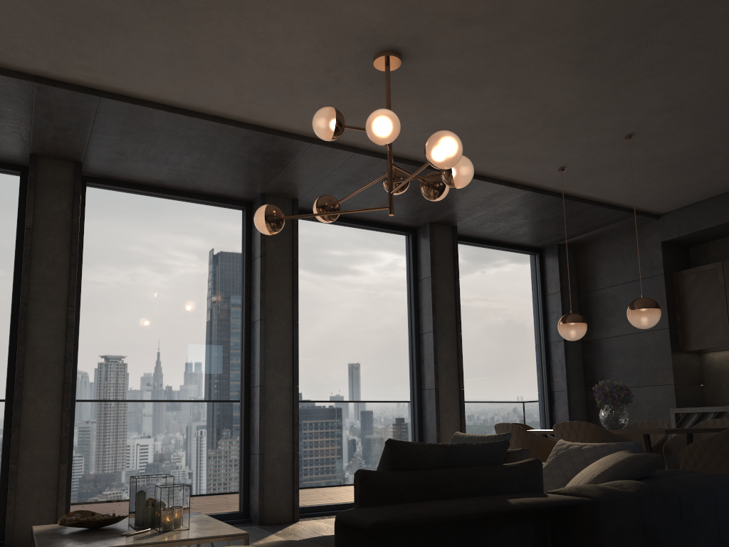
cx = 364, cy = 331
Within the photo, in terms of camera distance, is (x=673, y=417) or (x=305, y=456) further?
(x=673, y=417)

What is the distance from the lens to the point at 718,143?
513 cm

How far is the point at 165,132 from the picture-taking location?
183 inches

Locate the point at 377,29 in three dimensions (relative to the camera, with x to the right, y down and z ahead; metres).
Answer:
(0.07, -1.71, 3.58)

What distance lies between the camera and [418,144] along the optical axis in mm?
5054

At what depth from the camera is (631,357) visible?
7.10m

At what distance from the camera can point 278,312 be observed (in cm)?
583

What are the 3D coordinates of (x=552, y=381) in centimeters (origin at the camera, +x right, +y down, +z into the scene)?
(229, 61, 767)

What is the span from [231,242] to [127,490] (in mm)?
2404

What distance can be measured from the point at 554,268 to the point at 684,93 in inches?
138

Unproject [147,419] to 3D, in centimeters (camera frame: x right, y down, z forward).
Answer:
(-187, 76, 539)

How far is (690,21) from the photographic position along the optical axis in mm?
3552

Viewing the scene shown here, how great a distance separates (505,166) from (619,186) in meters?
1.31

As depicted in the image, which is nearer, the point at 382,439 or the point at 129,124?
the point at 129,124

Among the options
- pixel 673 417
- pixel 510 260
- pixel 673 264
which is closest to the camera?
pixel 673 417

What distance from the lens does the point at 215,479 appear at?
5.60 meters

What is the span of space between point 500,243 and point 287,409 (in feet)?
11.4

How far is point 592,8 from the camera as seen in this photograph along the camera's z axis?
3.43m

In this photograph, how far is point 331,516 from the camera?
5856mm

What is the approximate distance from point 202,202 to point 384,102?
2.29 m

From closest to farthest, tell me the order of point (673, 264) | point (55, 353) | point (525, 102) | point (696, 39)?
point (696, 39), point (525, 102), point (55, 353), point (673, 264)

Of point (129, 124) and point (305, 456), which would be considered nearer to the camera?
point (129, 124)

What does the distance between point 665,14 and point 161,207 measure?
420 cm
